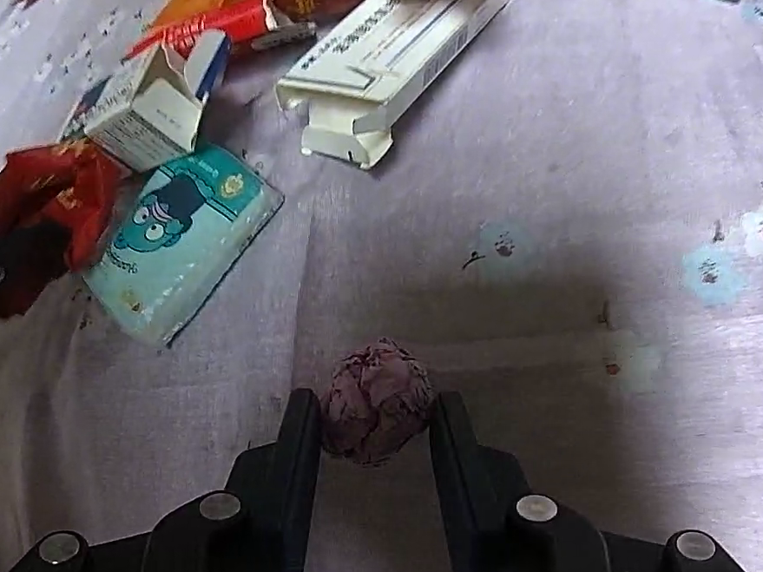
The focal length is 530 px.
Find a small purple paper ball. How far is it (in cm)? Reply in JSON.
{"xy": [378, 403], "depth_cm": 10.8}
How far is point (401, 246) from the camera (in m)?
0.179
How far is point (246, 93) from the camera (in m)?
0.236
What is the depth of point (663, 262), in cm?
15.0
